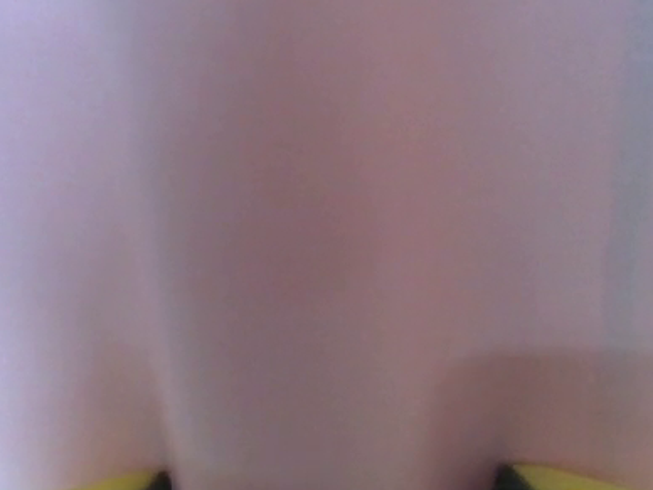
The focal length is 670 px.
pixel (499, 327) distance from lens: 0.083 meters
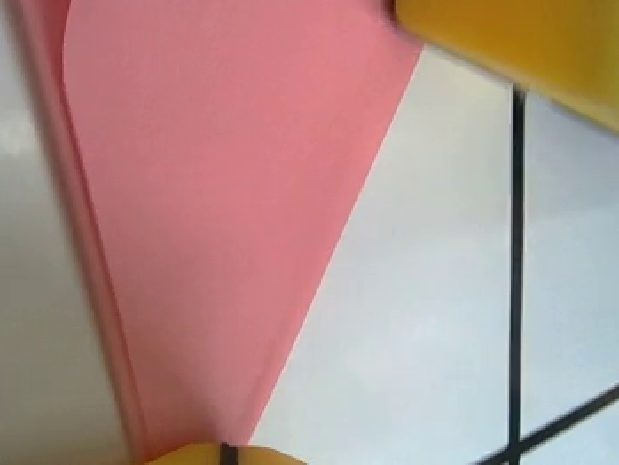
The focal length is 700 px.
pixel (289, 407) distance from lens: 0.103 meters
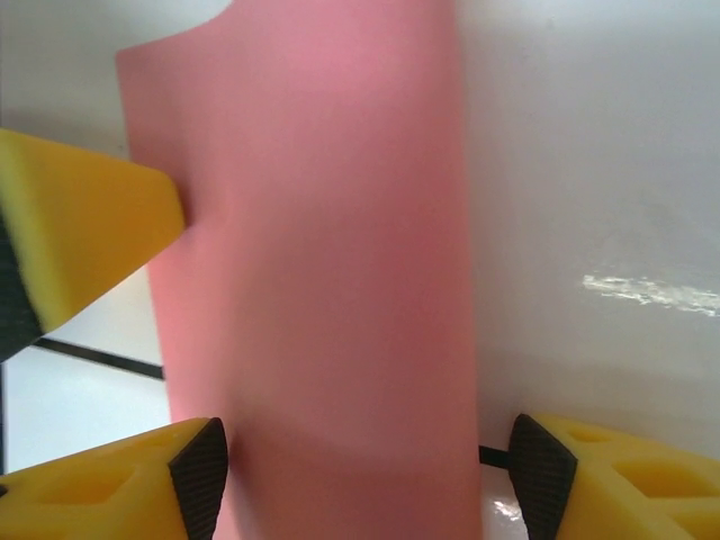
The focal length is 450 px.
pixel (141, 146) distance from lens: 0.112 meters
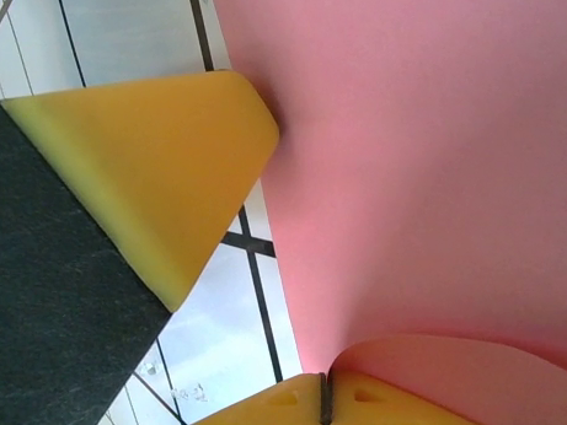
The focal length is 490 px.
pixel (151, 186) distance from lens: 0.070 meters
